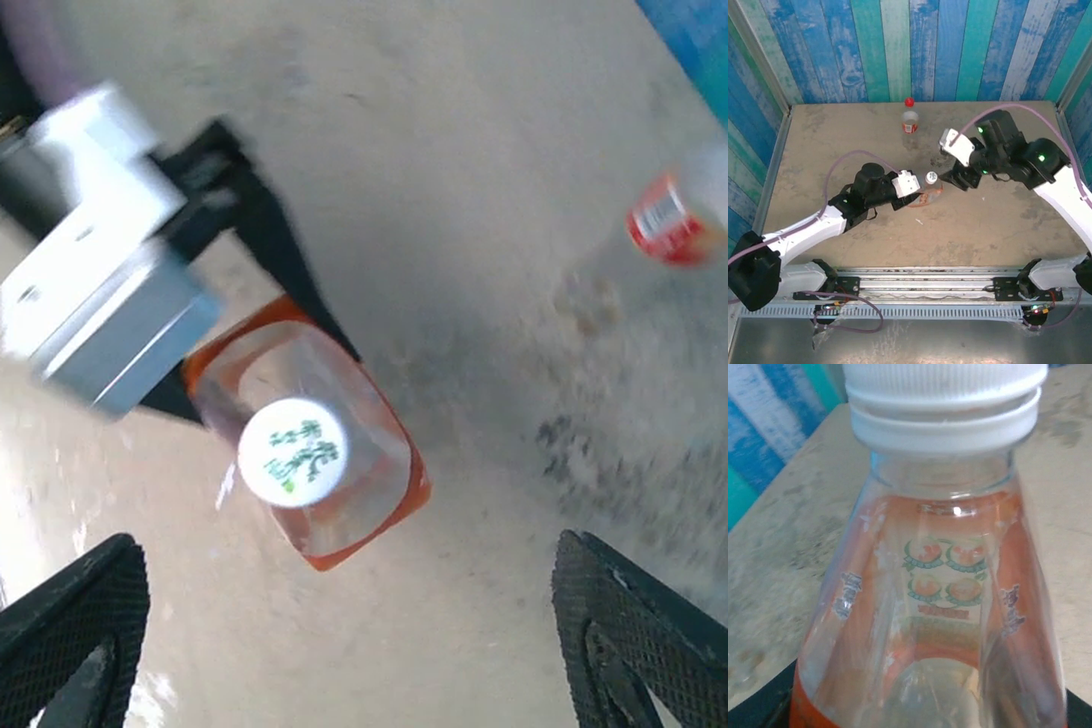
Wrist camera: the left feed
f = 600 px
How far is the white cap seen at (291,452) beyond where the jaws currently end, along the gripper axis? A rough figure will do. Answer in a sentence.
The remaining forward travel before the fingers are even with the white cap seen at (291,452) is 6 cm.
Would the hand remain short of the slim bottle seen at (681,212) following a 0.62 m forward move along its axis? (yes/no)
no
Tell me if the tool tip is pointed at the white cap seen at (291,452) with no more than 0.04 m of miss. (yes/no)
yes
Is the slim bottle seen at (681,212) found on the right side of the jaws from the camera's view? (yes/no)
yes
